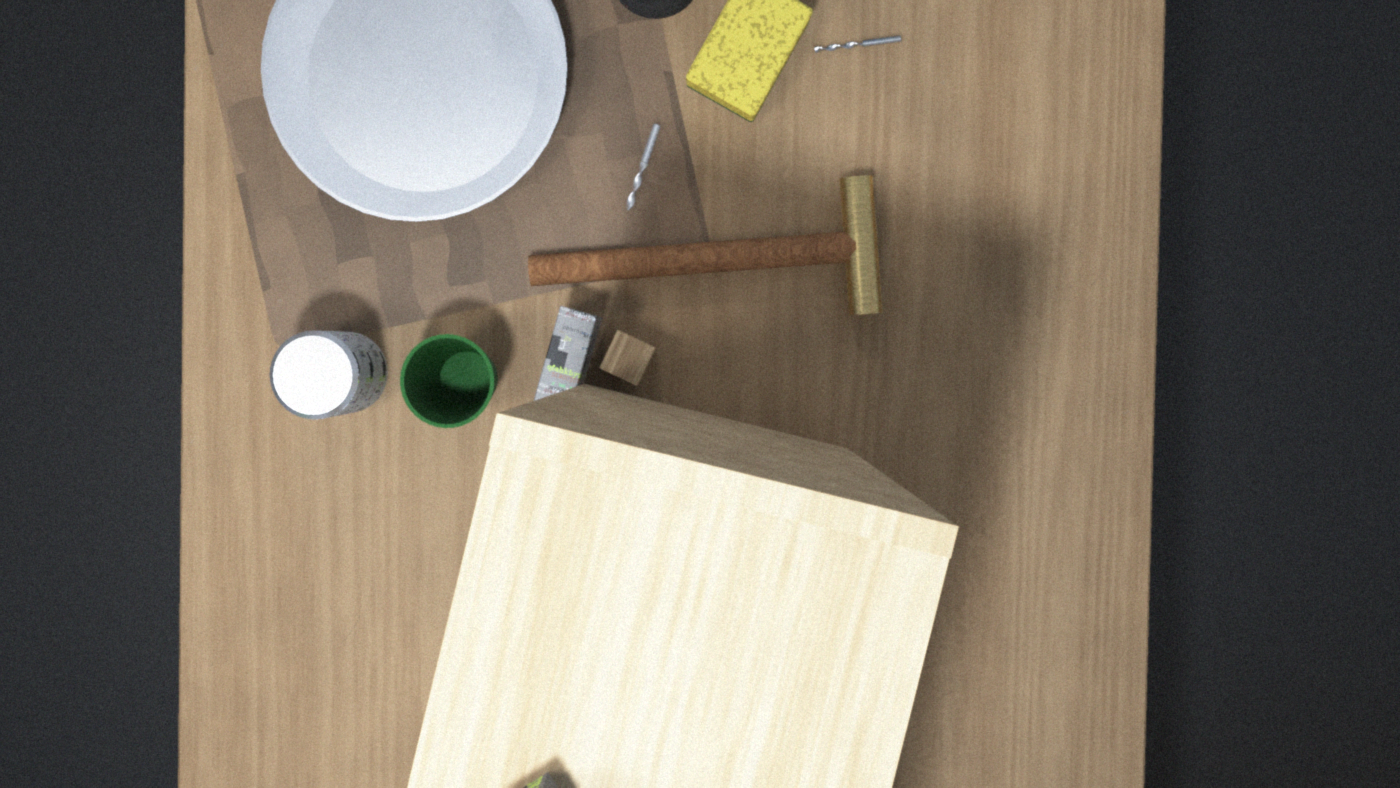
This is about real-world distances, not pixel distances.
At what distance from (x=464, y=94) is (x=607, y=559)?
2.155 feet

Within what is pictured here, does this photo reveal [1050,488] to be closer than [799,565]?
No

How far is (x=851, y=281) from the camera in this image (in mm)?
1297

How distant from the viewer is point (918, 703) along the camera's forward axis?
132.9 centimetres

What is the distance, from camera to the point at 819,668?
75.6cm

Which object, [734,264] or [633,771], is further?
[734,264]

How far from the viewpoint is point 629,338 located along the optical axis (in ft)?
4.195

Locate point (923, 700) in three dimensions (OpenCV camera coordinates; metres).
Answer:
(0.184, 0.252, 1.329)

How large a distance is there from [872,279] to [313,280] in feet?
1.487

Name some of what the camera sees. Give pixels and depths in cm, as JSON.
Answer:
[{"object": "hammer", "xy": [742, 254], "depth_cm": 129.2}, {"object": "box", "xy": [568, 352], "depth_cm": 124.7}]

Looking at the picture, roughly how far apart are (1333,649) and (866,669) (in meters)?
1.426

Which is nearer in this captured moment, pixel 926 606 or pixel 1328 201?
pixel 926 606

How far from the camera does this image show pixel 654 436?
0.865 meters

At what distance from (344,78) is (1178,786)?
1333 mm

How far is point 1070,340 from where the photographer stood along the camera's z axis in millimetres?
1320

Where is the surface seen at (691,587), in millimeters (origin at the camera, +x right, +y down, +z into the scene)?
(-4, 90, 755)

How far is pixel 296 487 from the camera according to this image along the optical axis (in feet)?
4.344

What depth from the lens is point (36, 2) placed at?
6.435ft
